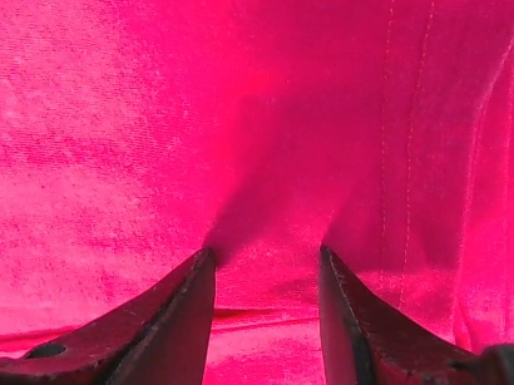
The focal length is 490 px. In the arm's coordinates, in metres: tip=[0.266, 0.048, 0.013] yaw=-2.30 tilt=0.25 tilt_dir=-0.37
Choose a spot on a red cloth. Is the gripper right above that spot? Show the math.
Red cloth: pixel (89, 113)
Where the gripper would land: (265, 256)
Offset right in the image: about -0.045 m
Offset up in the image: about 0.046 m
Image right, in the arm's axes = (cos(yaw), sin(yaw)) = (cos(-2.30), sin(-2.30)) = (-0.666, -0.746)
Image up, in the arm's axes = (-sin(yaw), cos(yaw)) = (0.746, -0.666)
Move = offset right * image right + offset up * image up = -0.045 * (-0.666, -0.746) + 0.046 * (0.746, -0.666) = (0.064, 0.003) m
Goal = tip + move = (0.266, 0.048) + (0.064, 0.003) = (0.330, 0.051) m
Length of the move = sqrt(0.064^2 + 0.003^2) = 0.064 m
Lined up (within 0.02 m)? 0.064 >= 0.02, so no
